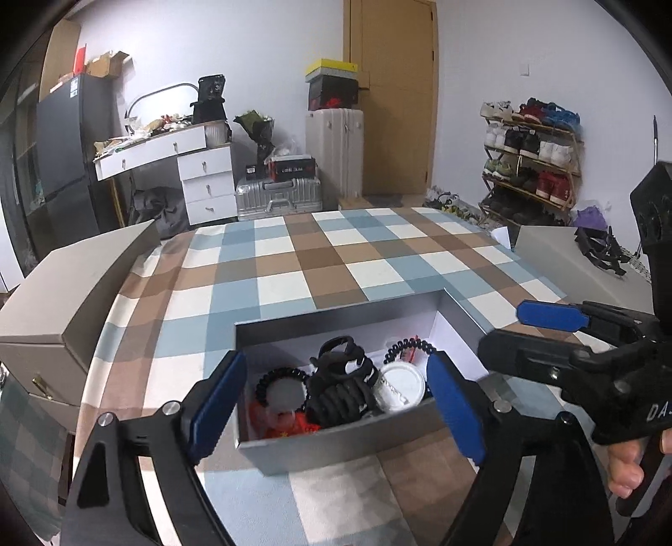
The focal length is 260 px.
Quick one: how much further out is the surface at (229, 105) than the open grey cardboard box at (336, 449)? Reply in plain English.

129 centimeters farther.

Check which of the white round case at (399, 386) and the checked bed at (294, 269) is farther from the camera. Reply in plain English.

My answer is the checked bed.

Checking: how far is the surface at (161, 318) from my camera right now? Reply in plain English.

It's about 27 centimeters away.

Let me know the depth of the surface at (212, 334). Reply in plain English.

Its depth is about 26 centimeters.

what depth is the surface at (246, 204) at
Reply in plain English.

That's 130 centimeters.

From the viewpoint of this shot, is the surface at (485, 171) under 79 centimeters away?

no

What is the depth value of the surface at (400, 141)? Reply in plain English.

The depth is 200 centimeters.

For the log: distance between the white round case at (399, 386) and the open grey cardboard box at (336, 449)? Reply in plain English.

Estimated: 7 centimeters.

